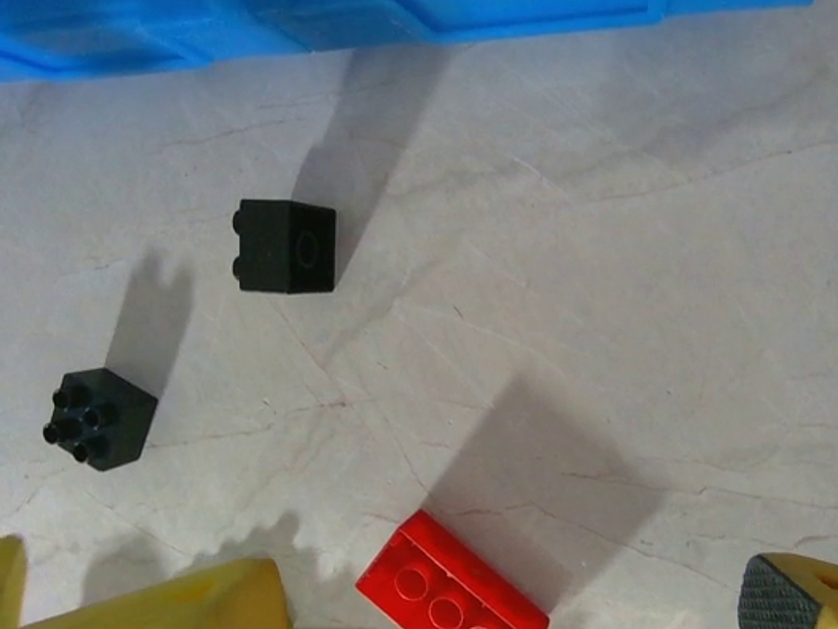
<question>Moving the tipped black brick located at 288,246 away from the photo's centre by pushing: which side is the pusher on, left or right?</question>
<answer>right</answer>
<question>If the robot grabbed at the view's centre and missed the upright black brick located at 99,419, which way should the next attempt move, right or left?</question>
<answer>left</answer>
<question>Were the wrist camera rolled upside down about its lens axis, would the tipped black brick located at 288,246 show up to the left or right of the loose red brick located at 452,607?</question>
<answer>right</answer>
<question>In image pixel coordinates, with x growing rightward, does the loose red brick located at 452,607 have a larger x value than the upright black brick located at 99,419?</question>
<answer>yes</answer>
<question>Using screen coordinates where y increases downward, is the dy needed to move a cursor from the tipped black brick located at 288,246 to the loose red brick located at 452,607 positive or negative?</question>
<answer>positive</answer>
